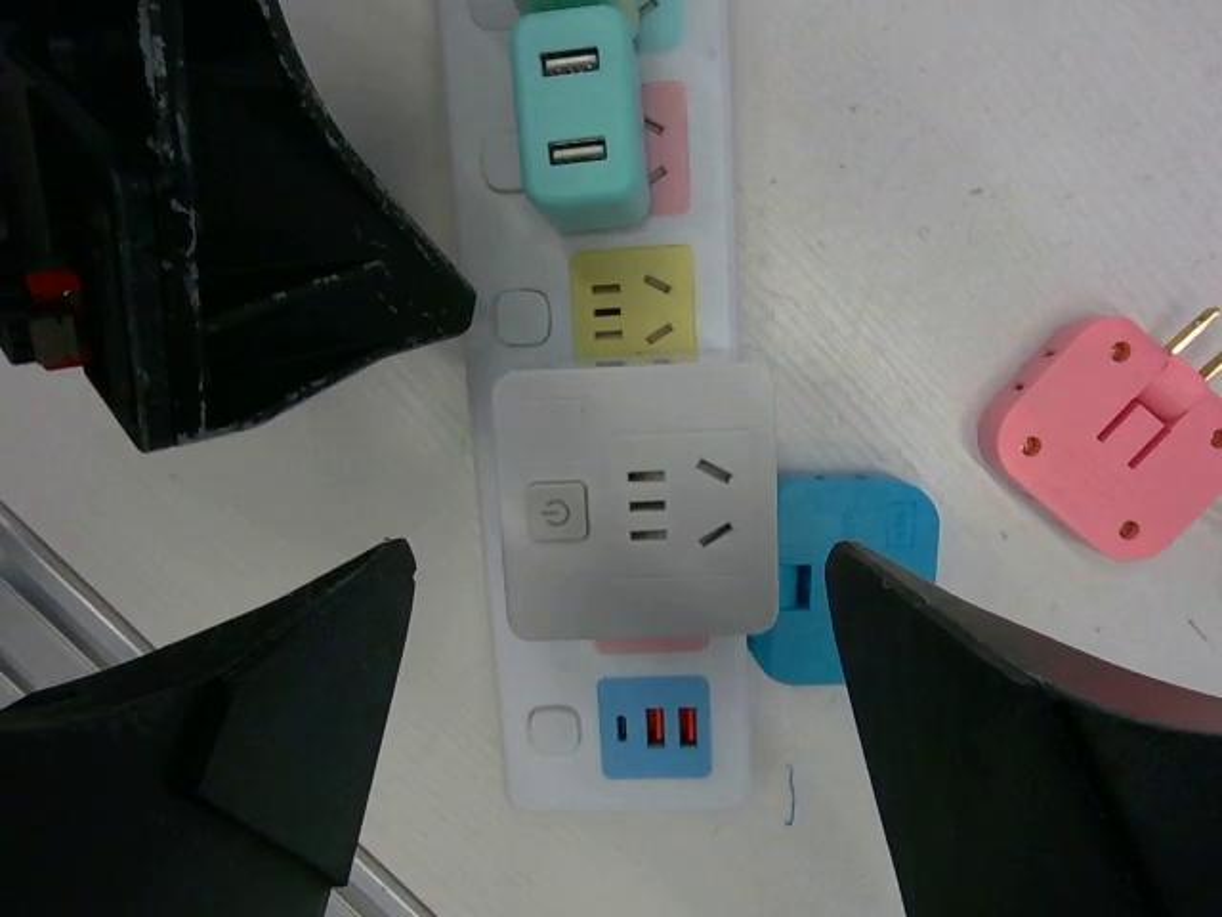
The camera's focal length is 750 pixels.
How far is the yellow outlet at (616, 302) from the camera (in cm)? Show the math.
Real span ≈ 3.3 cm
Endpoints: (574, 305), (694, 299)
Apparent span = √((694 − 574)² + (305 − 299)²) = 120 px
Depth = focal length × real span / apparent span = 750 × 3.3 / 120 = 20.6 cm
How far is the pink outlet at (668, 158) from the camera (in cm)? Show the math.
Real span ≈ 3.5 cm
Endpoints: (663, 82), (673, 215)
Apparent span = √((673 − 663)² + (215 − 82)²) = 133 px
Depth = focal length × real span / apparent span = 750 × 3.5 / 133 = 19.7 cm
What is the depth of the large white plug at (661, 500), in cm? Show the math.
Real span ≈ 5.9 cm
Endpoints: (501, 508), (776, 495)
Apparent span = √((776 − 501)² + (508 − 495)²) = 275 px
Depth = focal length × real span / apparent span = 750 × 5.9 / 275 = 16.1 cm
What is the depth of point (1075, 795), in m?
0.067
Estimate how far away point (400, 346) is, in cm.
17.9
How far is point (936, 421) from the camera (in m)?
0.236
